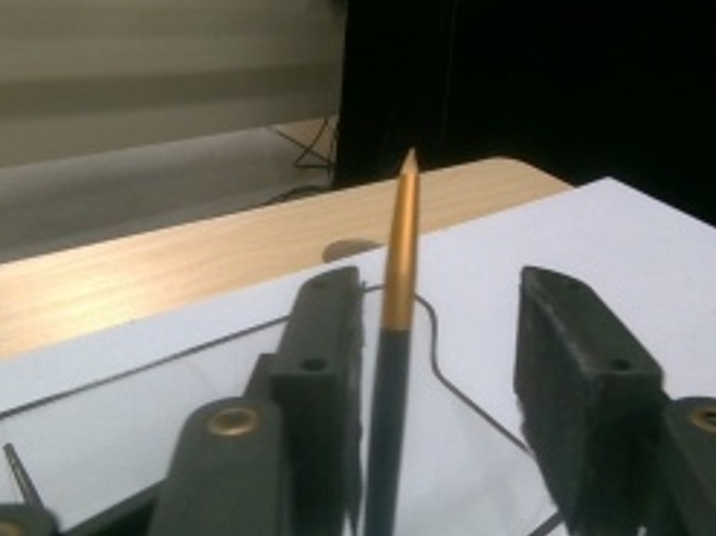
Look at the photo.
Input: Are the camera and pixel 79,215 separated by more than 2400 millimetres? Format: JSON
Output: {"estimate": false}
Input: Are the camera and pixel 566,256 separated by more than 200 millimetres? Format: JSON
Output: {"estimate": true}
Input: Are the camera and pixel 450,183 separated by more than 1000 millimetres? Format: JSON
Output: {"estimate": false}
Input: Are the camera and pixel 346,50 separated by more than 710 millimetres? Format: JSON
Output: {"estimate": true}
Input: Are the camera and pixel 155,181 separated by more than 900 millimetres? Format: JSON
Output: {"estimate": true}
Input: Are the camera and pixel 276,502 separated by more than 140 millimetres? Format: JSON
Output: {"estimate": false}
